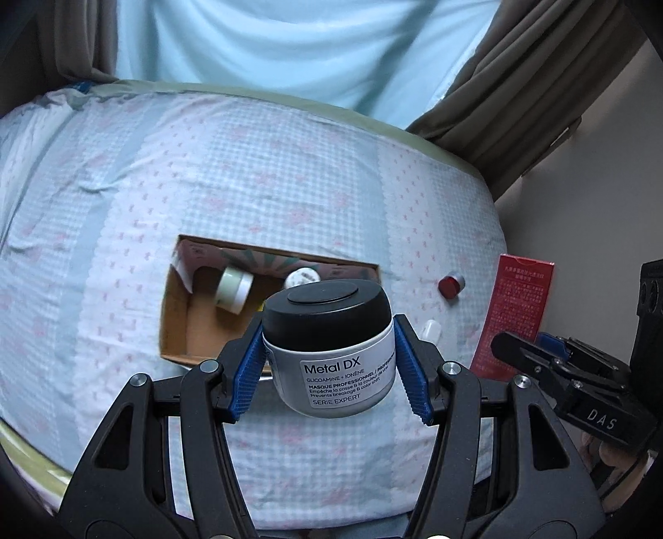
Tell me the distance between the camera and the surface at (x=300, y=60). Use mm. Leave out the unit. 688
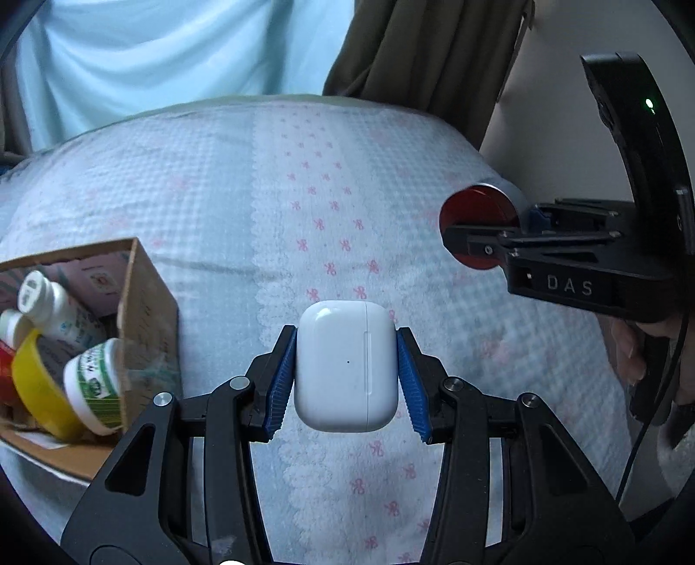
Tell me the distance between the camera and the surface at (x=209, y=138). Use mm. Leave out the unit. 368
